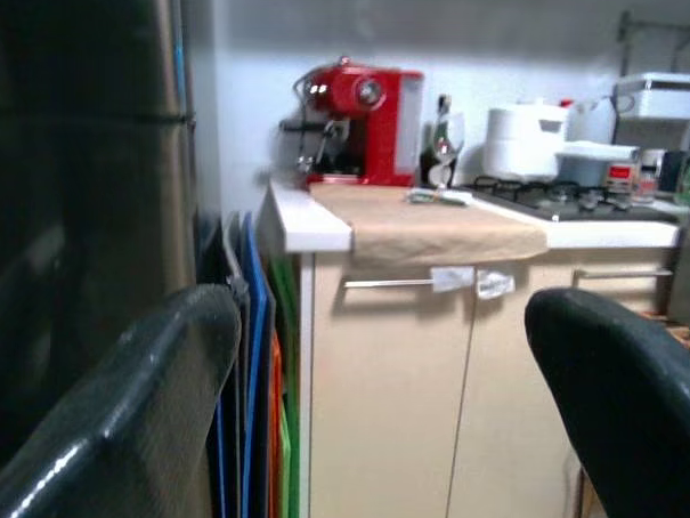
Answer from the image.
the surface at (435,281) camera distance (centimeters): 71
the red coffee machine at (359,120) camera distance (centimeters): 102
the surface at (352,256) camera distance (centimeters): 67
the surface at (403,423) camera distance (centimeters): 80
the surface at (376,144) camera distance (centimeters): 99
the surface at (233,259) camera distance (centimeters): 69
